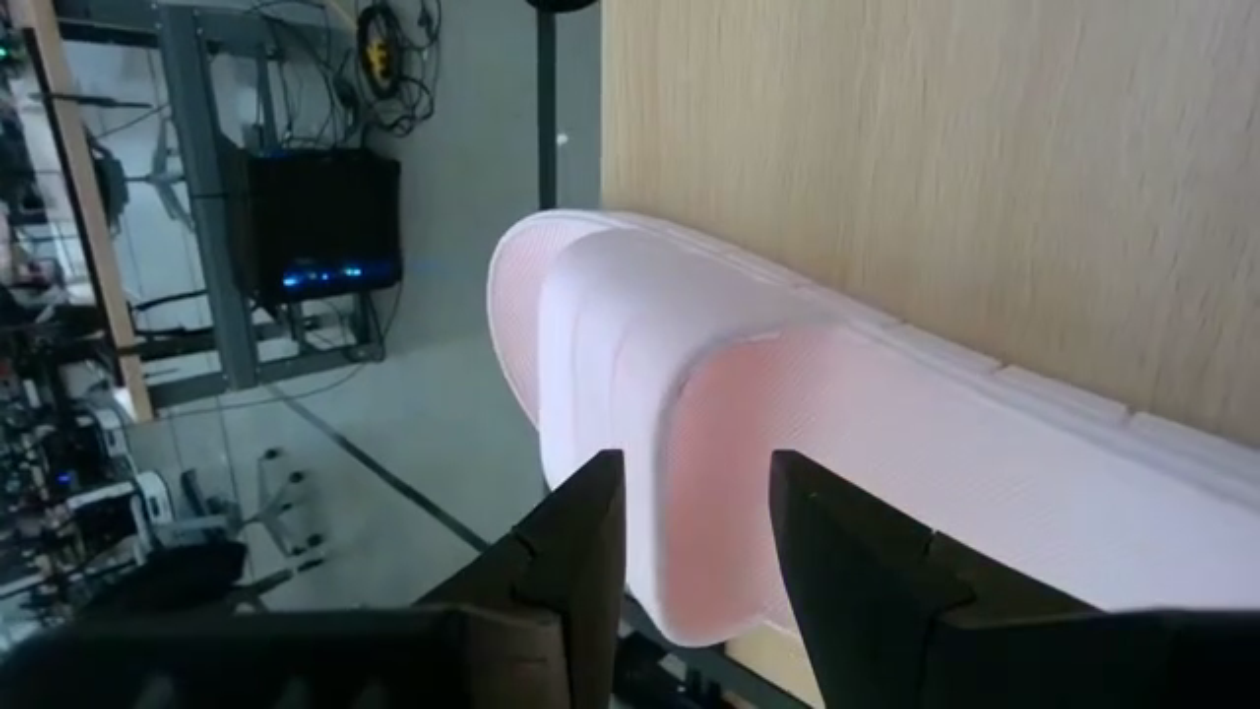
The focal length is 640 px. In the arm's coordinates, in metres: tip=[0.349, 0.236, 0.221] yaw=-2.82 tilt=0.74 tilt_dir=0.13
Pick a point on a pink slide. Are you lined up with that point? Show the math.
Pink slide: pixel (693, 361)
Spot straight below the gripper: (850, 397)
Gap right in the picture ≈ -0.020 m
Gap up in the picture ≈ 0.012 m
Picture right, in the arm's axes = (cos(yaw), sin(yaw)) = (cos(-2.82), sin(-2.82)) = (-0.949, -0.316)
Picture up, in the arm's axes = (-sin(yaw), cos(yaw)) = (0.316, -0.949)
Move = gap right × picture right + gap up × picture up = -0.020 × (-0.949, -0.316) + 0.012 × (0.316, -0.949) = (0.023, -0.005) m
New position = tip + move = (0.349, 0.236) + (0.023, -0.005) = (0.372, 0.231) m
Length of the move = √(0.023² + (-0.005)²) = 0.024 m
Lined up (within 0.02 m)? 0.024 ≥ 0.02, so no
